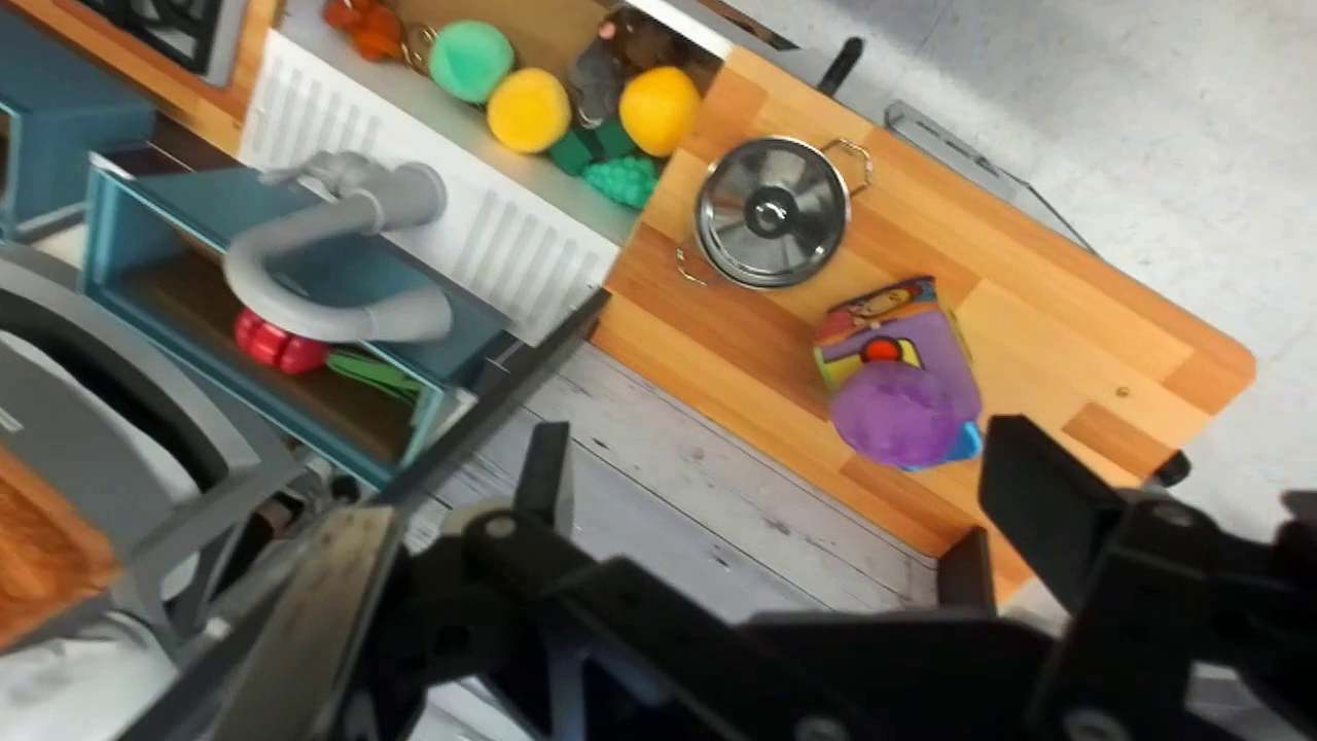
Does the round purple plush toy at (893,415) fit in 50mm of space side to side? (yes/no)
no

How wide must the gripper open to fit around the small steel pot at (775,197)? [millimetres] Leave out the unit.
101

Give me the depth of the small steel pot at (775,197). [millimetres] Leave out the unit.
508

